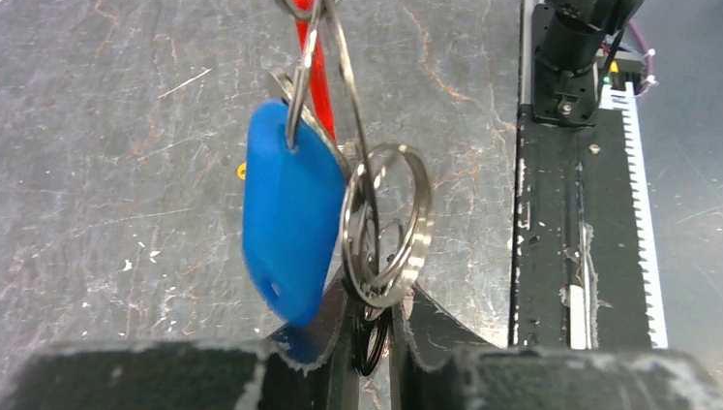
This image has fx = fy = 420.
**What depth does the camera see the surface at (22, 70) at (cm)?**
52.8 centimeters

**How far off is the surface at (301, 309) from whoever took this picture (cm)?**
9.6 centimeters

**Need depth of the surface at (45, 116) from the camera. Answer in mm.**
489 millimeters

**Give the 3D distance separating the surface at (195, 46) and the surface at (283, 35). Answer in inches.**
4.4 inches

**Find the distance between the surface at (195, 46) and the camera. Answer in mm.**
538 millimeters

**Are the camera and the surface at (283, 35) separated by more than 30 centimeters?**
yep

